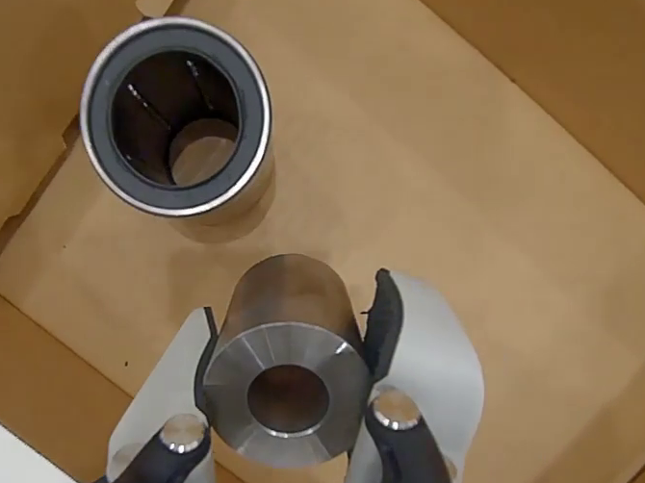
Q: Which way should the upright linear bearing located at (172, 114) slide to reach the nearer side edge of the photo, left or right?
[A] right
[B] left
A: B
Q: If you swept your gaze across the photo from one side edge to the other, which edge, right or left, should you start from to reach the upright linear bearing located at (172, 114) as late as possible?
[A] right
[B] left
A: A
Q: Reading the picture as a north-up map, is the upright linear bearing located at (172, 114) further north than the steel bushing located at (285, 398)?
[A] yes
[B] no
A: A
